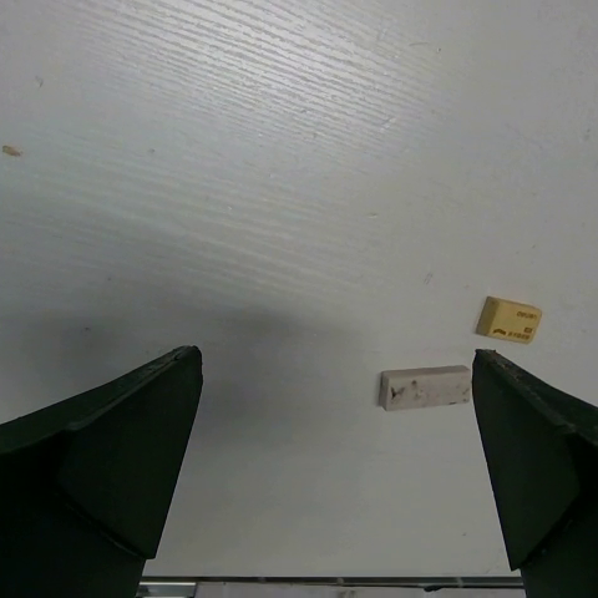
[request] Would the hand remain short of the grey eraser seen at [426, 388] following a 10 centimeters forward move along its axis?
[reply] no
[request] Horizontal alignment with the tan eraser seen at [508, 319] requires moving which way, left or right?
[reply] right
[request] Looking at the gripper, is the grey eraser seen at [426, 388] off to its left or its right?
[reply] right
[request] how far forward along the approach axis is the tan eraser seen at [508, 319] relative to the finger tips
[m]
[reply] 0.090 meters
